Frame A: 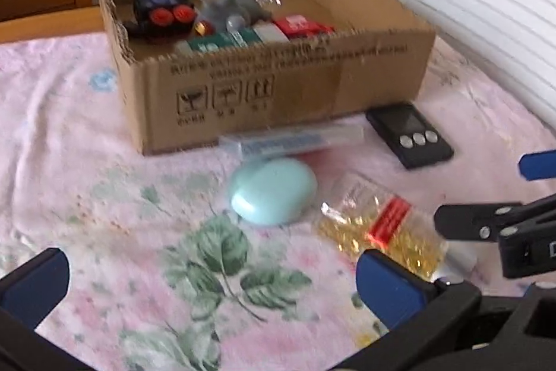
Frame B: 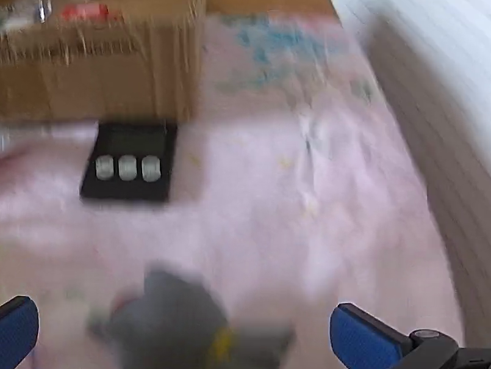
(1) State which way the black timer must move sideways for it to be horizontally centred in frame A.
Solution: left
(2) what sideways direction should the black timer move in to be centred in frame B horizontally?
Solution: right
